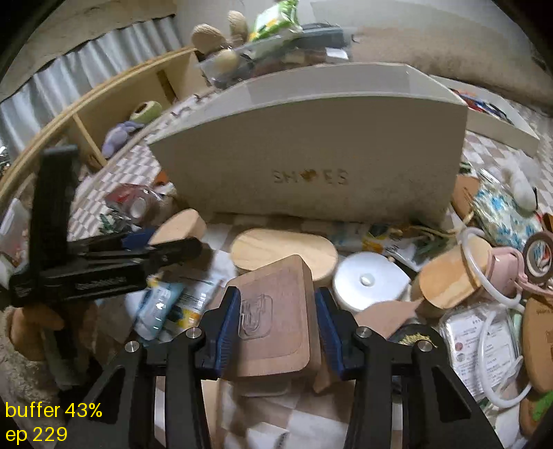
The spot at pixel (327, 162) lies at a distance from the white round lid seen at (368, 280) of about 3.7 inches.
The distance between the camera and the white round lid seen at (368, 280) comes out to 5.7 inches.
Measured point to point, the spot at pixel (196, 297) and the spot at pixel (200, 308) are 0.5 inches apart.
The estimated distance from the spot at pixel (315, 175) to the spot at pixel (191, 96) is 37.6 inches.
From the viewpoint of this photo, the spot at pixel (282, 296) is 4.4 inches away.
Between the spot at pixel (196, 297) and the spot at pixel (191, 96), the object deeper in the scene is the spot at pixel (191, 96).
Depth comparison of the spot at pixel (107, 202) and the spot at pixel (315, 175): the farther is the spot at pixel (107, 202).
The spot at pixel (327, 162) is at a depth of 5.9 inches.
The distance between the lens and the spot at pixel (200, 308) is 6.6 inches.
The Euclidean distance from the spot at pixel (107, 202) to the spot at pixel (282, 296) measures 14.5 inches.
